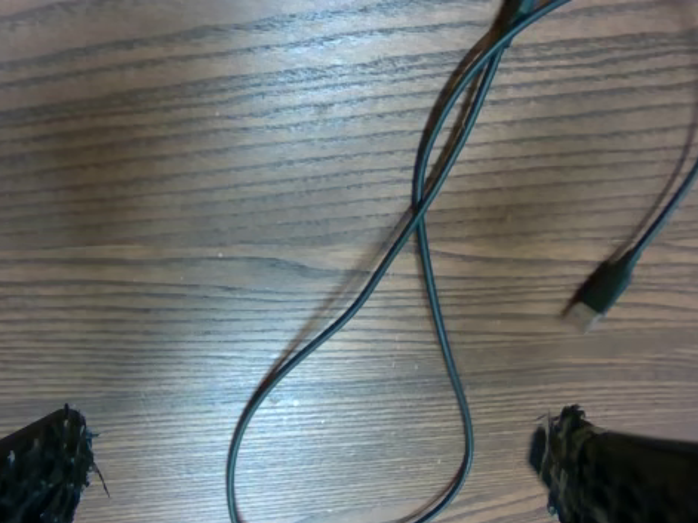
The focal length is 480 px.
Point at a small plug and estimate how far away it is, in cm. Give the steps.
Pixel: (605, 286)
Edges: (575, 323), (632, 251)
Size in pixels = sqrt((632 - 575)^2 + (323 - 251)^2) = 92 px
Physical size ≈ 4.7 cm
Distance from the camera = focal length * physical size / size in pixels = 480 * 4.7 / 92 = 24.5 cm
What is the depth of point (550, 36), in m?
0.20
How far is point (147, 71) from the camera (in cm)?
17.6
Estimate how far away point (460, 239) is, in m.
0.23
